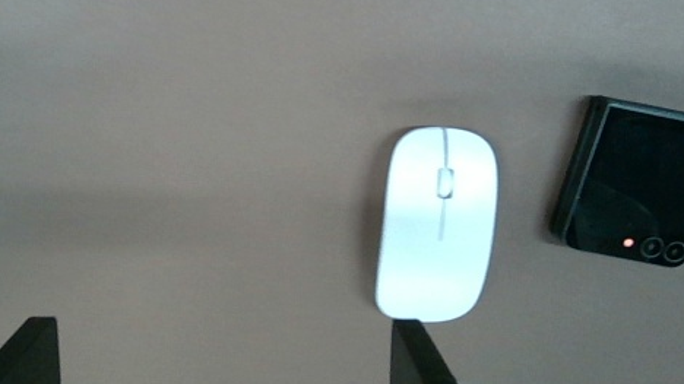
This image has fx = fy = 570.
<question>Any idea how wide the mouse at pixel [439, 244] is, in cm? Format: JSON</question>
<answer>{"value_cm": 5.9}</answer>
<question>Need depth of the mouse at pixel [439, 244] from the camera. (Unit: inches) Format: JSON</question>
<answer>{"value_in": 11.6}</answer>
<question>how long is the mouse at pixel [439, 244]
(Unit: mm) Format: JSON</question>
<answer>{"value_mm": 111}</answer>
